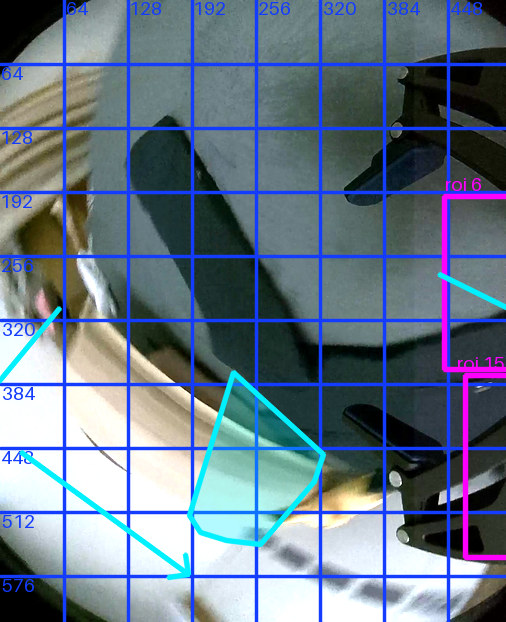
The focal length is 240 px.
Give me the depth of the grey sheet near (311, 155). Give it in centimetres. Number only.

15.0

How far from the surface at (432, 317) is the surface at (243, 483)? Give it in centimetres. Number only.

72.8

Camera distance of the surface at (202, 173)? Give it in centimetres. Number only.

20.2

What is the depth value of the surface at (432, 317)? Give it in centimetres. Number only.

18.1

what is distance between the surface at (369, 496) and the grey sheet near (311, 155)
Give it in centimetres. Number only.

89.0

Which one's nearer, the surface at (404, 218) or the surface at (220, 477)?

surface at (404, 218)

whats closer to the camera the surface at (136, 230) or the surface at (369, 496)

surface at (136, 230)

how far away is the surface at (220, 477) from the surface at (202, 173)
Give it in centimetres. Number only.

74.1

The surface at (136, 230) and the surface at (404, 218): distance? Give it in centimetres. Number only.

39.9

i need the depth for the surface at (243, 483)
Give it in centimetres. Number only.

60.3

